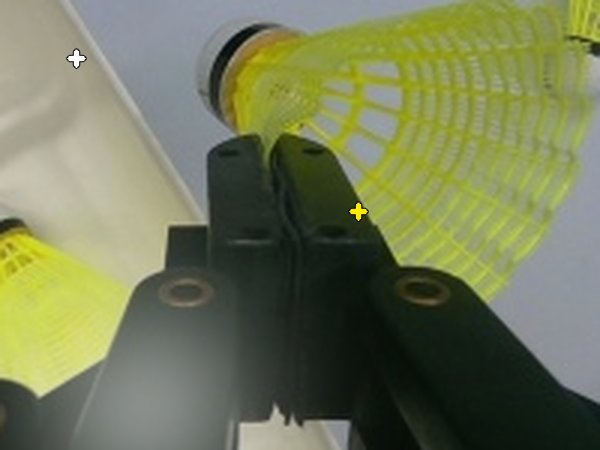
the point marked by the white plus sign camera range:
29.6 cm
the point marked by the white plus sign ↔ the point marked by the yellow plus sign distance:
24.2 cm
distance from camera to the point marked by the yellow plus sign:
9.8 cm
